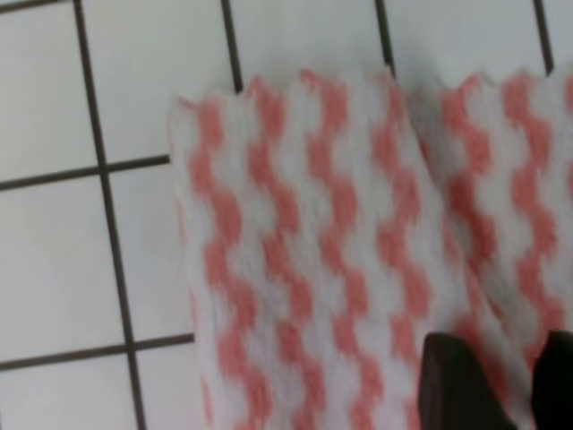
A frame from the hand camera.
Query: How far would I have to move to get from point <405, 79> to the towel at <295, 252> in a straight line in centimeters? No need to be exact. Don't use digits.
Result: five centimetres
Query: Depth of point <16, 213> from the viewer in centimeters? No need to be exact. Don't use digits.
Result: fifteen centimetres
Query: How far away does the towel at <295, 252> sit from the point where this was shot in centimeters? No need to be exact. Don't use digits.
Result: fourteen centimetres
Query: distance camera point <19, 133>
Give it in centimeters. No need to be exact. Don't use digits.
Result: fifteen centimetres
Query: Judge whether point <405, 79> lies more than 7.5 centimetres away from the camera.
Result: yes
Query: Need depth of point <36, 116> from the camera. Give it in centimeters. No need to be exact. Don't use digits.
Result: fifteen centimetres
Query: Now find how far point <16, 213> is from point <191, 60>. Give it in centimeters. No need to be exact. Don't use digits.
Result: six centimetres
